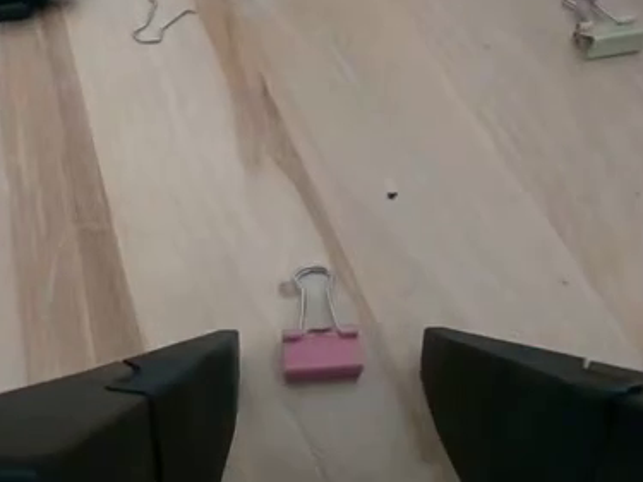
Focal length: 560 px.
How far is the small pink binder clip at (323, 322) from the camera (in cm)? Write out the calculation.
Actual span: about 2.5 cm
Endpoints: (323, 266), (323, 379)
Apparent span = 379 - 266 = 113 px
Depth = focal length * actual span / apparent span = 560 * 2.5 / 113 = 12.4 cm
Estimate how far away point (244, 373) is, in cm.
11.3
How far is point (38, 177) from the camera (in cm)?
13.9
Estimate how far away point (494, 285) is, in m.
0.12
